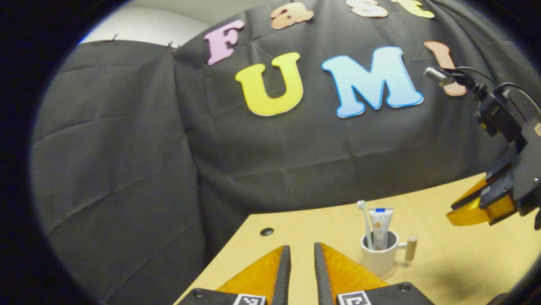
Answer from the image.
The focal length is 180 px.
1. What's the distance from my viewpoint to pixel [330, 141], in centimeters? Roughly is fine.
I'd estimate 68 cm.
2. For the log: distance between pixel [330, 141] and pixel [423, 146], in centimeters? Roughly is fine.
Around 41 cm.
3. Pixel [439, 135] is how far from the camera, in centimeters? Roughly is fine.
Close to 49 cm.
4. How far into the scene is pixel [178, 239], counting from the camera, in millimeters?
Estimated at 752 mm.
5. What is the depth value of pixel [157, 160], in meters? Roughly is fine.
About 0.78 m.
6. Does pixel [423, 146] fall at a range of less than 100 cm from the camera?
Yes.
